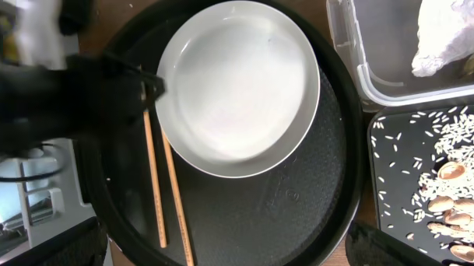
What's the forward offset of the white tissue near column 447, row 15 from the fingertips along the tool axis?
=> About 15.3cm
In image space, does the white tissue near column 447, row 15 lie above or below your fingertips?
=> Above
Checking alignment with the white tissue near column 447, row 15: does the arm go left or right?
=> Right
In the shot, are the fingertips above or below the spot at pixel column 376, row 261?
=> Above
